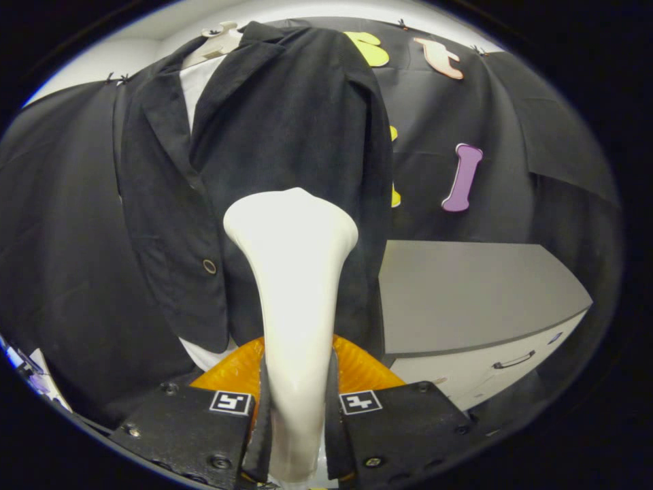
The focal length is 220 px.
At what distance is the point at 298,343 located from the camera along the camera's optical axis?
0.102 m

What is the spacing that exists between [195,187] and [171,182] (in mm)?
47

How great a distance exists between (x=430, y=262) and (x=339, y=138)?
29.2cm

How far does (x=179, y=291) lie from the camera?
0.275 m

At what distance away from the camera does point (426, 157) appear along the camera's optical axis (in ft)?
2.059

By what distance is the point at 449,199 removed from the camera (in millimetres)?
695

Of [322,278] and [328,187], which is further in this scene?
[328,187]

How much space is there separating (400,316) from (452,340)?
0.082m

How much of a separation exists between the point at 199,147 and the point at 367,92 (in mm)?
210

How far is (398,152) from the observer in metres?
0.627

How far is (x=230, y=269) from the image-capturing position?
10.14 inches

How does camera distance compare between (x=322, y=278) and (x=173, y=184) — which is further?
(x=173, y=184)

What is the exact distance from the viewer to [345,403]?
6.0cm

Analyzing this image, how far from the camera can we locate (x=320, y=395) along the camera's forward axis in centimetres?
8.7

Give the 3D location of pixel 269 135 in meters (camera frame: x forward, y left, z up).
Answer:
(0.209, 0.060, 0.140)

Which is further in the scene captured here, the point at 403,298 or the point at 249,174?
the point at 403,298

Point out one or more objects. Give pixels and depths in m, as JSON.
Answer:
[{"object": "garment steamer", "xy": [292, 286], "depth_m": 0.115}, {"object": "hanging black jacket", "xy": [268, 136], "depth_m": 0.209}]

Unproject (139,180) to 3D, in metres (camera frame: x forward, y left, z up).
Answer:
(0.213, 0.262, 0.111)
